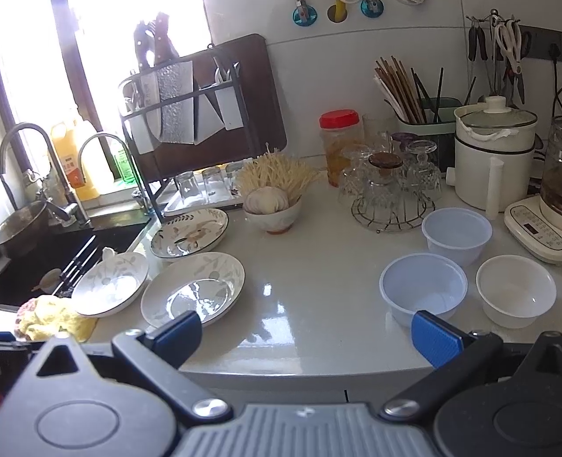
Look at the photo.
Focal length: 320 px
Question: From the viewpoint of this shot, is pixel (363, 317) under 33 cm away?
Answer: no

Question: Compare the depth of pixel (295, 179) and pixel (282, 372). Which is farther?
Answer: pixel (295, 179)

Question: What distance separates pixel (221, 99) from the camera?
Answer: 64.1 cm

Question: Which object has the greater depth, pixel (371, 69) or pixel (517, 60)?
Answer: pixel (371, 69)

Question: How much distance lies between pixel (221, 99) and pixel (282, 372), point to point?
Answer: 53.4 cm

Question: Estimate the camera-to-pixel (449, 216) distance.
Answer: 50.9 cm

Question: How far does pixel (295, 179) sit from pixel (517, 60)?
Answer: 56.3 cm

